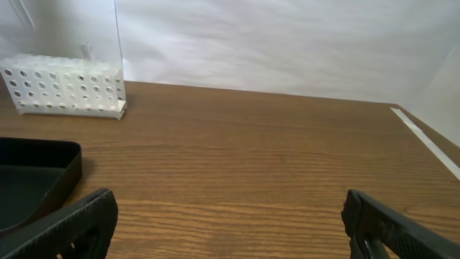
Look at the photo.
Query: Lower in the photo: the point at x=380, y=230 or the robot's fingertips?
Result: In the photo, the point at x=380, y=230 appears lower than the robot's fingertips.
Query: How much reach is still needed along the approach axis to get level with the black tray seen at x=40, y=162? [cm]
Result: Around 15.8 cm to go.
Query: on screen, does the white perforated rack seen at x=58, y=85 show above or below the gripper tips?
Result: The white perforated rack seen at x=58, y=85 appears above the gripper tips in the image.
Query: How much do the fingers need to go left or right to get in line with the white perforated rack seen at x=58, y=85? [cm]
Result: It comes to 32.3 cm to the left.
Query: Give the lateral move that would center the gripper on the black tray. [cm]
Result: Something like 27.2 cm to the left.
